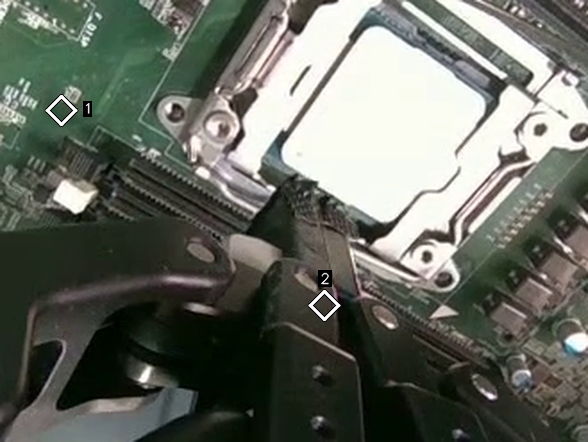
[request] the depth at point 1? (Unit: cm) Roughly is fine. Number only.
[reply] 19
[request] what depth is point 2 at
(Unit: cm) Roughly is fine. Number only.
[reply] 12
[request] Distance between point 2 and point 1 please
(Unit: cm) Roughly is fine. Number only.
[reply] 11
